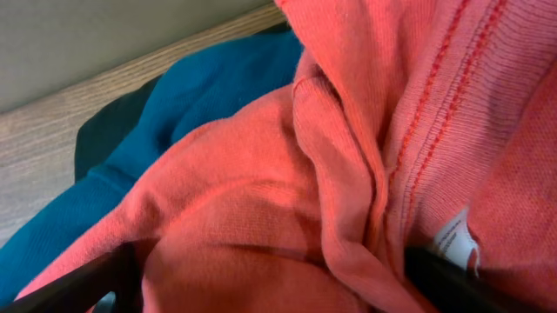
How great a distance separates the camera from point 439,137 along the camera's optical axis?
0.068 metres

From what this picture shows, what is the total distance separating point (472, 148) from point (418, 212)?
2.1 cm

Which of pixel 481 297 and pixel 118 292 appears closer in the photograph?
pixel 481 297

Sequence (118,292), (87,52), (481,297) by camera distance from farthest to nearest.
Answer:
1. (87,52)
2. (118,292)
3. (481,297)

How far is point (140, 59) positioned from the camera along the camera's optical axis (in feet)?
0.646

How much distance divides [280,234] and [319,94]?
0.042m

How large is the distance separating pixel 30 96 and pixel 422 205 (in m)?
0.255

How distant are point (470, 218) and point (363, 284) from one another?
0.105 ft

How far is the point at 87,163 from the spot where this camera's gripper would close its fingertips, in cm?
13.0

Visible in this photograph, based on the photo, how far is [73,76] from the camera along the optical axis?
0.638 feet

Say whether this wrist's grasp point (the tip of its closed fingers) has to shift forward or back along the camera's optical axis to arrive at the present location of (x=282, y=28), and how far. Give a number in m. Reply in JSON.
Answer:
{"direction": "forward", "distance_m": 0.092}

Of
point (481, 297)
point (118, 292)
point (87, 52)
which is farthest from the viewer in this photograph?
point (87, 52)

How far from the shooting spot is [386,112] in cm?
7.8

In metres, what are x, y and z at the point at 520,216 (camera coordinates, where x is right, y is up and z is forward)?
(0.057, -0.014, 0.065)

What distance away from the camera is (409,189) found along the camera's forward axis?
7.4cm

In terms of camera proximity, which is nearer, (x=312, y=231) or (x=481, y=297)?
(x=481, y=297)

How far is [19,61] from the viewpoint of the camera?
170 mm

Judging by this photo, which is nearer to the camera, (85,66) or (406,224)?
(406,224)

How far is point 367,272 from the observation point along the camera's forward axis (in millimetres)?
71

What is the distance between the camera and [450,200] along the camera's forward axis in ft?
0.239

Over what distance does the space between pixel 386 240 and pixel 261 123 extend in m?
0.050

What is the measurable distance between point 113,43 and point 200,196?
5.75 inches

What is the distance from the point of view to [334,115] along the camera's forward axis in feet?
0.246

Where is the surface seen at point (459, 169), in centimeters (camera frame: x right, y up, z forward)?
(4.6, -0.3, 7.0)

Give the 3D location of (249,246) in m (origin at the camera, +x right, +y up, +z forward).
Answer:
(-0.008, -0.027, 0.084)

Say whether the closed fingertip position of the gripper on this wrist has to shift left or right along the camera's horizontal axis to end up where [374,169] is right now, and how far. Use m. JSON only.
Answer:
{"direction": "right", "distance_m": 0.026}

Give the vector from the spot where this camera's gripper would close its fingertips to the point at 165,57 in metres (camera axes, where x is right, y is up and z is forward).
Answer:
(-0.076, 0.103, 0.100)
